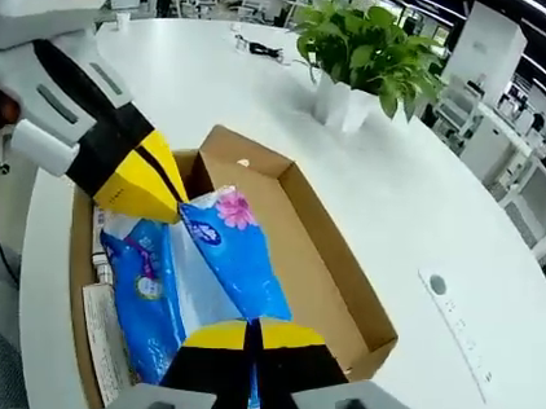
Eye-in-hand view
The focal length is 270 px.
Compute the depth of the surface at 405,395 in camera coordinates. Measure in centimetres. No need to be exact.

About 26 centimetres

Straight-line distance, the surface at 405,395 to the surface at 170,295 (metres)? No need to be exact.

About 0.33 metres

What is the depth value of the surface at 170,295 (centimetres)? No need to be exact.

About 13 centimetres

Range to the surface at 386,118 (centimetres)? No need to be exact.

About 83 centimetres

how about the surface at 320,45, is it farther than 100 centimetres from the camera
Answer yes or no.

No

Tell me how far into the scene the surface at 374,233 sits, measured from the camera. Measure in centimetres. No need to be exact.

About 44 centimetres

